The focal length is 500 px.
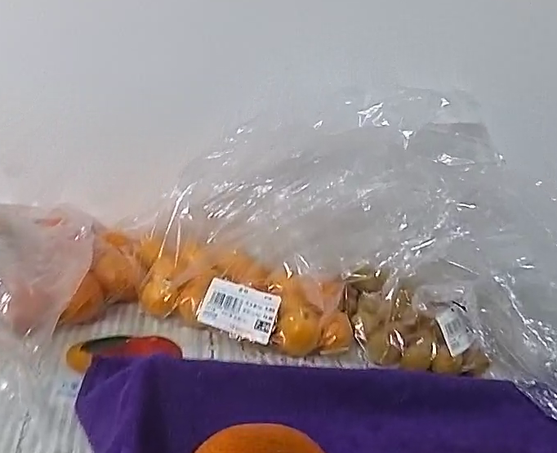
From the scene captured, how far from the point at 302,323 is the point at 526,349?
0.178 meters

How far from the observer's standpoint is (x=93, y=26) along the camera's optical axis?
368mm

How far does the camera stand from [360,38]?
1.307ft

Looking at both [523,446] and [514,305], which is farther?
[514,305]

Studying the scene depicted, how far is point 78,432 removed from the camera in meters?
0.270

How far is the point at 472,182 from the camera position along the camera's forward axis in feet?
1.298

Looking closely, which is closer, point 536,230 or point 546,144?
point 536,230

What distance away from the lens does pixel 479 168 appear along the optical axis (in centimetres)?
40.5

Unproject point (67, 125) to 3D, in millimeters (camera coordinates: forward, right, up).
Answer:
(400, -176, 95)

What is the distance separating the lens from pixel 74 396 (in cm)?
29.3

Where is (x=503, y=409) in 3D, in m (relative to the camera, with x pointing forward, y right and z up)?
(0.333, 0.171, -0.127)

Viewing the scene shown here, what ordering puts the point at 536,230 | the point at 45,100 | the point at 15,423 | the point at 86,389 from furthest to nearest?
the point at 45,100 > the point at 536,230 > the point at 86,389 > the point at 15,423

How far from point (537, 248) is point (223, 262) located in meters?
0.248

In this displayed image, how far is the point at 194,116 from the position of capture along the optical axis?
1.351 feet

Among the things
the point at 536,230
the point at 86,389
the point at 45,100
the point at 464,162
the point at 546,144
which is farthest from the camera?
the point at 546,144

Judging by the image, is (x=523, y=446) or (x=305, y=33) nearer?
(x=523, y=446)

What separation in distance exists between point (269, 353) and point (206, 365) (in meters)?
0.080

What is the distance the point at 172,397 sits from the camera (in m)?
0.280

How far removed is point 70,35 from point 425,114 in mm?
277

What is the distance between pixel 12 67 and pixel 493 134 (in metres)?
0.427

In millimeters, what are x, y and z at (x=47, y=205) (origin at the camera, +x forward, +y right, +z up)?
(423, -206, 28)

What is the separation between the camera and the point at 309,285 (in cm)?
39.4

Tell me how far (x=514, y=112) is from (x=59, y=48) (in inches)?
15.74
